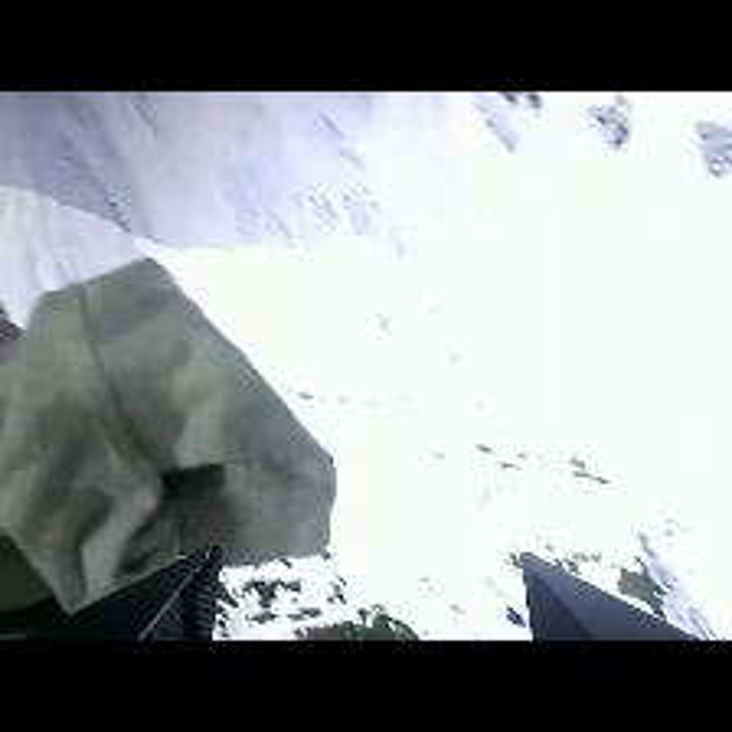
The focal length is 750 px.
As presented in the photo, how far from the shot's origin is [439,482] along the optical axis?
1.211 feet

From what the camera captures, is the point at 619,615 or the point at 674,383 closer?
the point at 619,615

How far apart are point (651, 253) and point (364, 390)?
5.83 inches

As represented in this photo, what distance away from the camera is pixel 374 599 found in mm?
377

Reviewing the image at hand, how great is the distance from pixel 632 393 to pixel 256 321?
18.8 cm

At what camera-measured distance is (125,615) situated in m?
0.145

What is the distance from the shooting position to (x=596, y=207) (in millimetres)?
351

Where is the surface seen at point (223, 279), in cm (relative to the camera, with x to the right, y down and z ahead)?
(-5.0, -6.8, 39.9)

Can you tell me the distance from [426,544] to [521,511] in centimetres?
4.9

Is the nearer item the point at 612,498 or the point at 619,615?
the point at 619,615

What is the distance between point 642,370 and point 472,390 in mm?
77

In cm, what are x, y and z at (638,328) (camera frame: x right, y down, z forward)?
(14.8, -3.6, 34.7)

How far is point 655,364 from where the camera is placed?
13.56 inches

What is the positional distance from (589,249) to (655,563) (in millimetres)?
148

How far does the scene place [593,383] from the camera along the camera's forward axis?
13.83 inches

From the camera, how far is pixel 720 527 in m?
0.336

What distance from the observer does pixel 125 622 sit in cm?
14.2

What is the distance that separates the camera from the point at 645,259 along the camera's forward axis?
346 millimetres

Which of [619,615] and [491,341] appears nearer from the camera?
[619,615]

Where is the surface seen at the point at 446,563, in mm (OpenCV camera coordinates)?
(63, 77, 367)

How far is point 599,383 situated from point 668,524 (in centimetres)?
7.1
